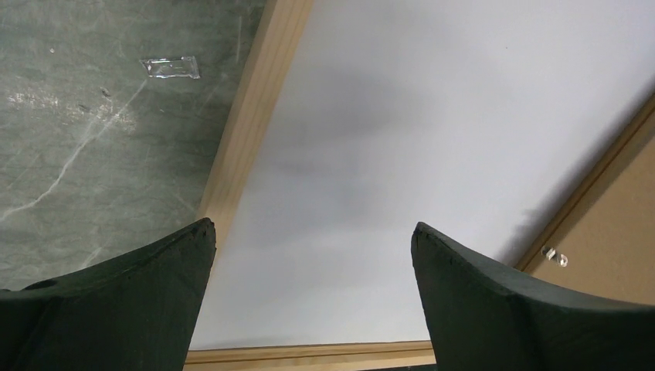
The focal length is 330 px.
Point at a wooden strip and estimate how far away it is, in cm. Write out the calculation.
Pixel: (285, 15)
Opposite edges: (230, 111), (267, 125)
Size in pixels = sqrt((267 - 230)^2 + (125 - 111)^2) = 40 px
Actual size: about 1.9 cm
Depth = focal length * actual size / size in pixels = 330 * 1.9 / 40 = 15.7 cm
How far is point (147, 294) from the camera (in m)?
0.09
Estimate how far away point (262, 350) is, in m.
0.28
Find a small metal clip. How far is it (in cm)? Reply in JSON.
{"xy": [551, 254], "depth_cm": 32.2}
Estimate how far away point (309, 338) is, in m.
0.29
